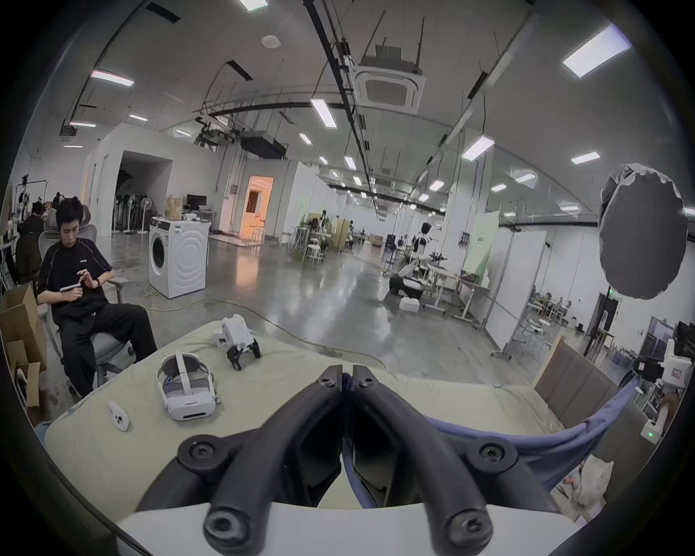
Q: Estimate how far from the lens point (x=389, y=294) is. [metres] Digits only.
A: 3.994
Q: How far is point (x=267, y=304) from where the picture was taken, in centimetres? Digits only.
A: 234.5
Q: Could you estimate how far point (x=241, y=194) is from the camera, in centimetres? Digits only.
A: 624.4
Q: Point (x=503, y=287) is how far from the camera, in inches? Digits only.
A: 104.4
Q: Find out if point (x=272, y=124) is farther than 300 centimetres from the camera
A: yes
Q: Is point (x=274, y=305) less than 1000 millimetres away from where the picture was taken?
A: no
